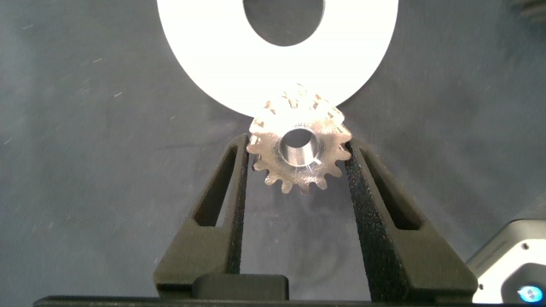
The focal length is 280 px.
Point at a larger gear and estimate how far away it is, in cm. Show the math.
Position in the image: (299, 165)
Edges: (259, 114), (340, 175)
Apparent size = sqrt((340 - 259)^2 + (175 - 114)^2) = 101 px
Physical size ≈ 4.1 cm
Depth = focal length * physical size / apparent size = 280 * 4.1 / 101 = 11.4 cm
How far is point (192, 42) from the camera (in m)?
0.160
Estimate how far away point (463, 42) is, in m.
0.188
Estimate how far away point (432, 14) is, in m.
0.180
